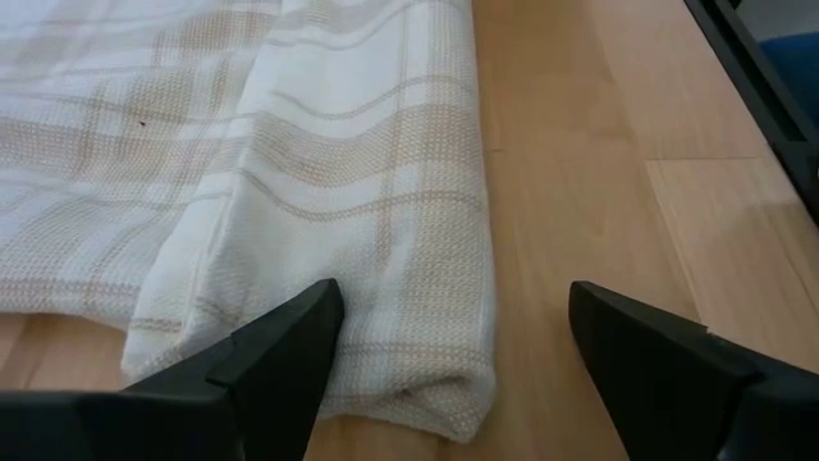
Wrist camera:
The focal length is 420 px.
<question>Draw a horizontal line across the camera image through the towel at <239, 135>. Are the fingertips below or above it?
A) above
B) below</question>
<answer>B) below</answer>
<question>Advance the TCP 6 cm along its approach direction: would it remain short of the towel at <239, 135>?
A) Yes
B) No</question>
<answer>B) No</answer>
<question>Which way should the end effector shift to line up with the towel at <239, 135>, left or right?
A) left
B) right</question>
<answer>A) left</answer>
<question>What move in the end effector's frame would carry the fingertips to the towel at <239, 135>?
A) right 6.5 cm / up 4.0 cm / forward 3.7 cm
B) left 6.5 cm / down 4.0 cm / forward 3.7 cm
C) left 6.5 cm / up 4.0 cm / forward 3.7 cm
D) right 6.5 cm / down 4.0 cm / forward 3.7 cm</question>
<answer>C) left 6.5 cm / up 4.0 cm / forward 3.7 cm</answer>
